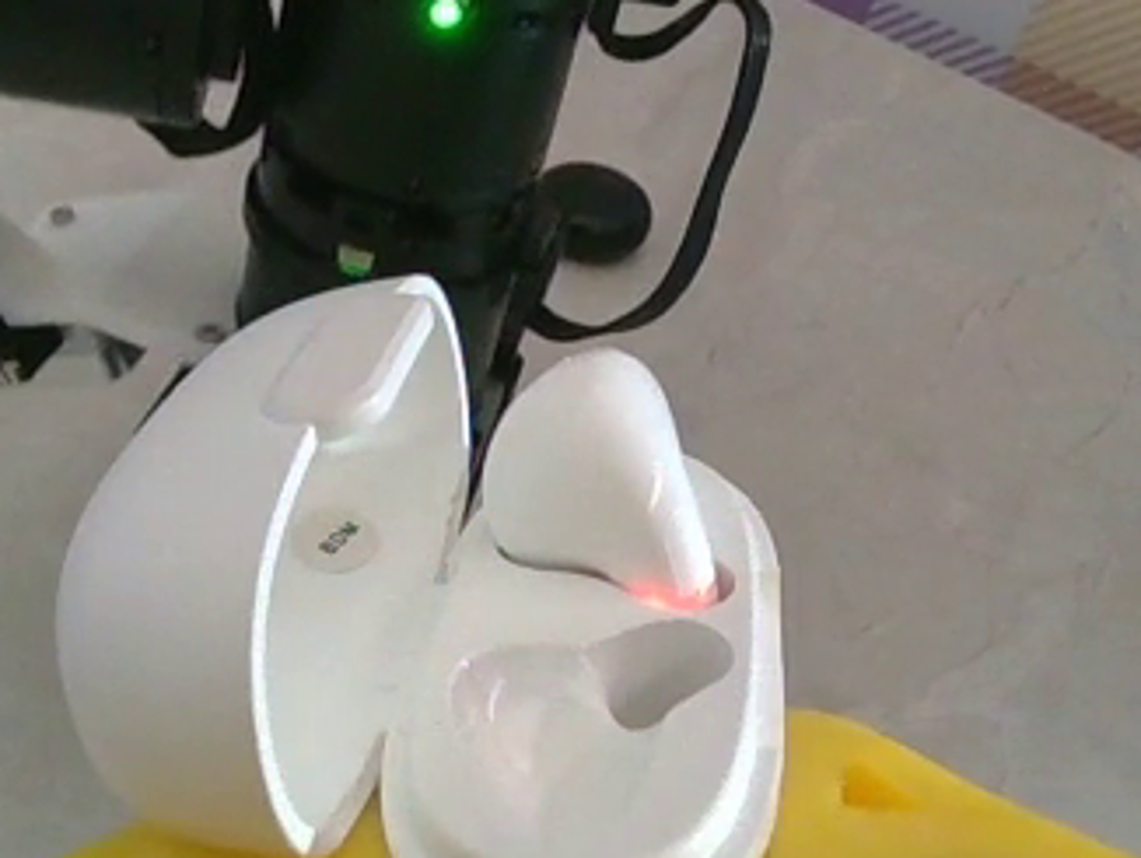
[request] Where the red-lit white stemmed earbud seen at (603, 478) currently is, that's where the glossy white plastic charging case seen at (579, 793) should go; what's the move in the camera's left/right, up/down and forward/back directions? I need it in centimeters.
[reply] right by 0.2 centimeters; up by 1.4 centimeters; forward by 1.7 centimeters
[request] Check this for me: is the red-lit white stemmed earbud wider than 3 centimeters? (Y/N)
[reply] N
